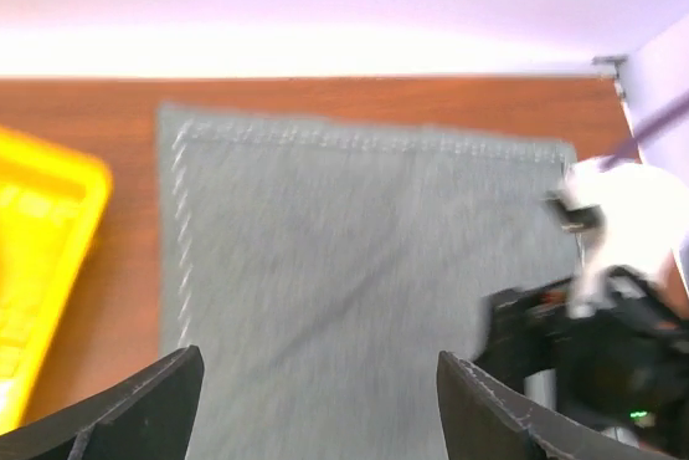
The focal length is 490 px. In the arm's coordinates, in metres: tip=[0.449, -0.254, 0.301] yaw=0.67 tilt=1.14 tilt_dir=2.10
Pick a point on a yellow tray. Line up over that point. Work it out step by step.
Yellow tray: at (34, 195)
Where the gripper would land: (230, 397)
Offset right in the picture ~ -0.169 m
Offset up in the picture ~ 0.157 m
Picture right, in the arm's axes = (cos(yaw), sin(yaw)) = (cos(0.67), sin(0.67)) = (0.784, 0.621)
Picture up, in the arm's axes = (-sin(yaw), cos(yaw)) = (-0.621, 0.784)
Move = offset right * picture right + offset up * picture up = -0.169 * (0.784, 0.621) + 0.157 * (-0.621, 0.784) = (-0.230, 0.018) m
Goal = tip + move = (0.449, -0.254) + (-0.230, 0.018) = (0.219, -0.236) m
Distance to move = sqrt((-0.230)**2 + 0.018**2) = 0.231 m
Lined up before moving (within 0.02 m)? 0.231 >= 0.02, so no
